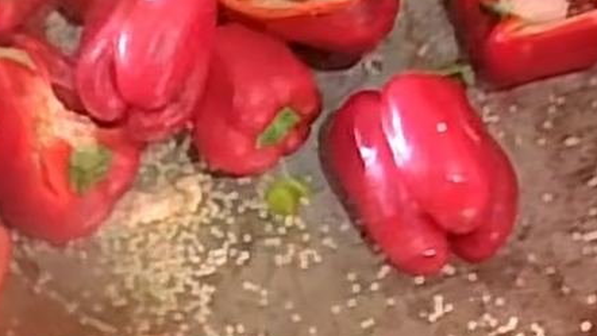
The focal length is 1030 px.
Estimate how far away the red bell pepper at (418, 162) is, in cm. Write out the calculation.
Edges: (378, 86), (477, 264)
True span ≈ 10.6 cm
Span in the image = sqrt((477 - 378)^2 + (264 - 86)^2) = 204 px
Depth = focal length * true span / span in the image = 1030 * 10.6 / 204 = 53.5 cm
